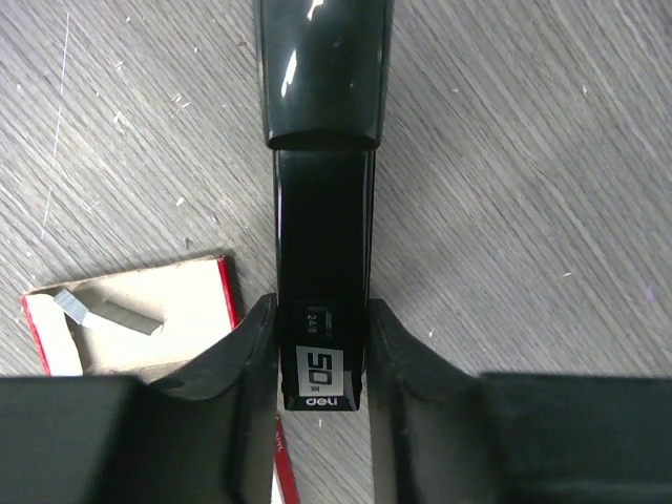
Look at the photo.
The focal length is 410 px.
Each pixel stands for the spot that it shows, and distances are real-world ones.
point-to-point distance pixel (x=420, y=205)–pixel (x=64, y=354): 13.7 cm
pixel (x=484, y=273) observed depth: 15.4 cm
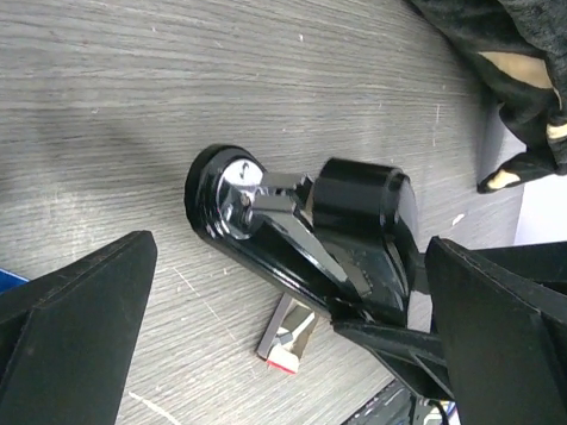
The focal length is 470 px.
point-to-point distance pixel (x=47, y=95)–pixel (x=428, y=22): 30.5 cm
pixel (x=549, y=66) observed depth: 30.6 cm
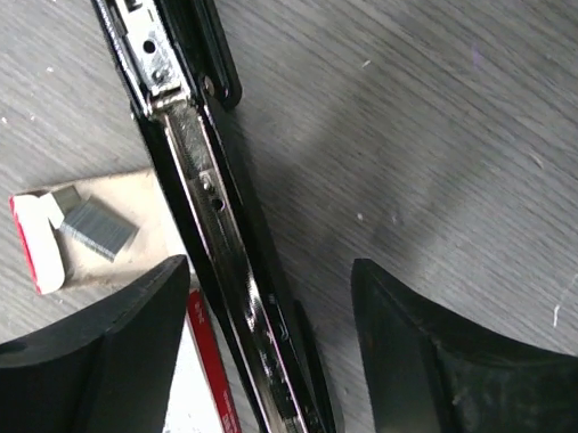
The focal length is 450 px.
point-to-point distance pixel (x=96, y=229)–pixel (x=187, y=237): 5.0 cm
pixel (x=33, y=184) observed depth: 16.7 cm
